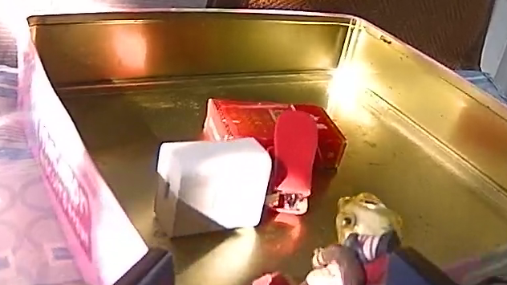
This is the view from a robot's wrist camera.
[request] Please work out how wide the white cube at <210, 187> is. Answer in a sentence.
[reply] The estimated width of the white cube at <210, 187> is 6.4 centimetres.
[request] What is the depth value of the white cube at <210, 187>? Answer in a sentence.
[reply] Along the camera's viewing axis, the white cube at <210, 187> is 31.9 centimetres out.
